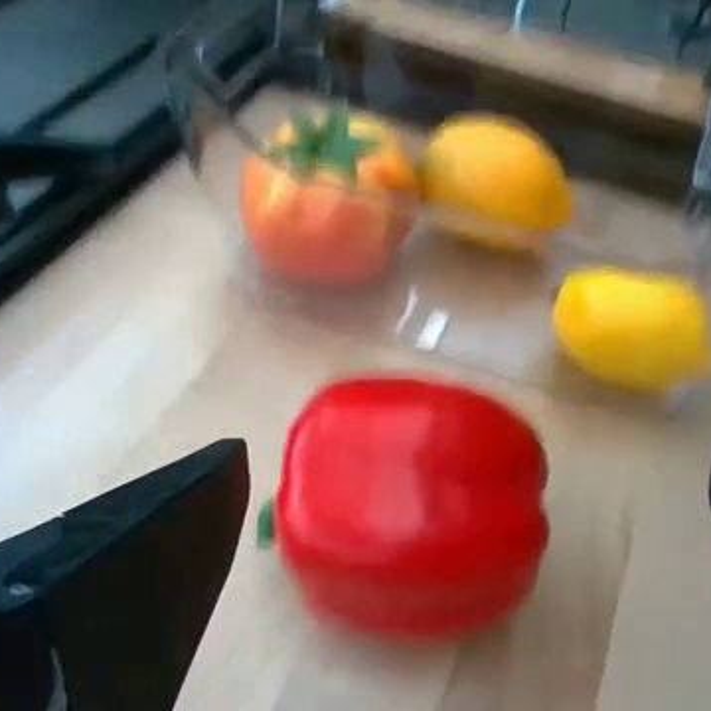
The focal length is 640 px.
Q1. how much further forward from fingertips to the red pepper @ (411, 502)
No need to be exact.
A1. ~5 cm

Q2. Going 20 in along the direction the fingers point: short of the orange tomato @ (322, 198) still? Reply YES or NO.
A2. NO

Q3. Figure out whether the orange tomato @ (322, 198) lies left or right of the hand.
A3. Left

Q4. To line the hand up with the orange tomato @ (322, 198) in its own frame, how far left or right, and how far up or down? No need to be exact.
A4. Left by 5 cm, up by 3 cm

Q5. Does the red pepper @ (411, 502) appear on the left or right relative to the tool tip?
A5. Left

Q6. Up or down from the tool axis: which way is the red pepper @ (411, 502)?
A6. Down

